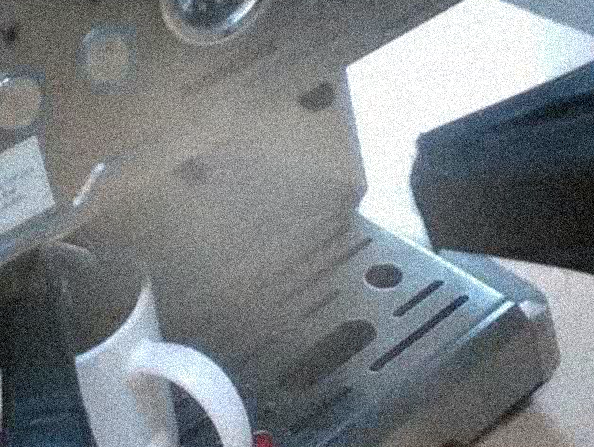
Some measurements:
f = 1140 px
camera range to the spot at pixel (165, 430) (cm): 44.9
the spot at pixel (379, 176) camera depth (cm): 71.4
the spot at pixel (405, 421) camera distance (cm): 49.5
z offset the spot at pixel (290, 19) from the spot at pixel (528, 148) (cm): 14.5
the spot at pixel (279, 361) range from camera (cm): 51.8
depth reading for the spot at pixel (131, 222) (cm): 50.3
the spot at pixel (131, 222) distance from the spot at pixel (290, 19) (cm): 17.1
